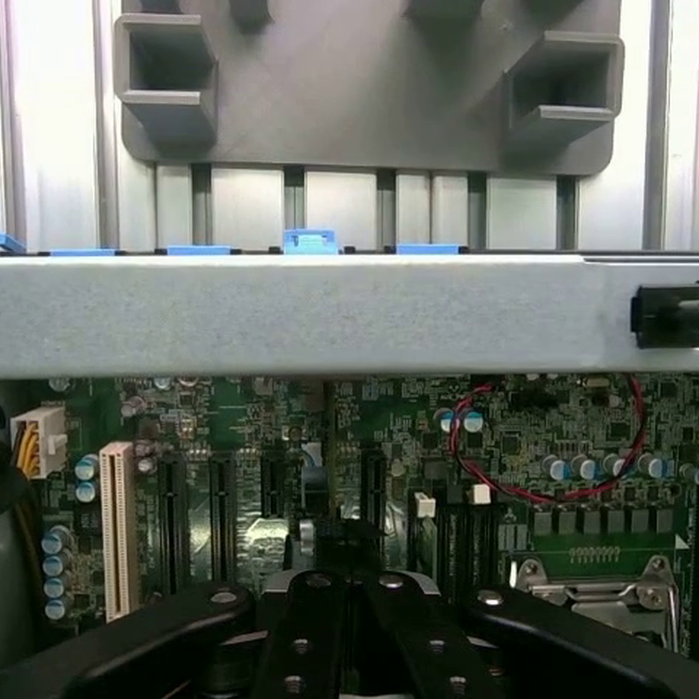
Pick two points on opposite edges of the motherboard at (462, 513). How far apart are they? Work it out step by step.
Physical size ≈ 27.4 cm
Endpoints: (43, 517), (696, 512)
Size in the image = √((696 − 43)² + (517 − 512)²) = 653 px
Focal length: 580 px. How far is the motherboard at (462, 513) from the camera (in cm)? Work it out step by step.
Distance from the camera = focal length × physical size / size in the image = 580 × 27.4 / 653 = 24.3 cm
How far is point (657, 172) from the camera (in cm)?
25.3
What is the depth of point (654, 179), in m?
0.25
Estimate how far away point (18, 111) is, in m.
0.24
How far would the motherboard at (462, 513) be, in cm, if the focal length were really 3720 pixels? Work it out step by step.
Distance from the camera = focal length × physical size / size in the image = 3720 × 27.4 / 653 = 156.1 cm
